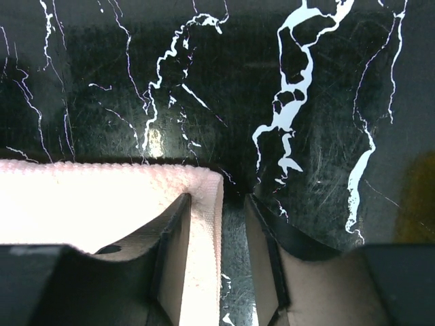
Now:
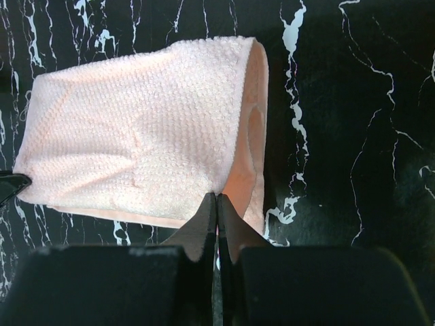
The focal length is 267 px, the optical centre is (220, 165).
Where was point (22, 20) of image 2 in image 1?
out of view
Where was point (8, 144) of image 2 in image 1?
out of view
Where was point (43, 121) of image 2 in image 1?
out of view
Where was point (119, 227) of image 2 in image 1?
out of view
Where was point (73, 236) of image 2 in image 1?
out of view
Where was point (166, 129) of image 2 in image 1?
out of view
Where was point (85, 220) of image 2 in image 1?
out of view
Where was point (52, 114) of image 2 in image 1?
out of view
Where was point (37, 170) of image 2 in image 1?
out of view
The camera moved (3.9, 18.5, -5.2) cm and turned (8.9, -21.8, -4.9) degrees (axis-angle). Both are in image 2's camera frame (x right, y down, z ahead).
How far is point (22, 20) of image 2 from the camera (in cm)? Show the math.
In image 1: out of view, so can't triangulate
Depth ~ 33.3 cm
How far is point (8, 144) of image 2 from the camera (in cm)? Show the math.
In image 1: out of view, so can't triangulate
Depth ~ 38.6 cm
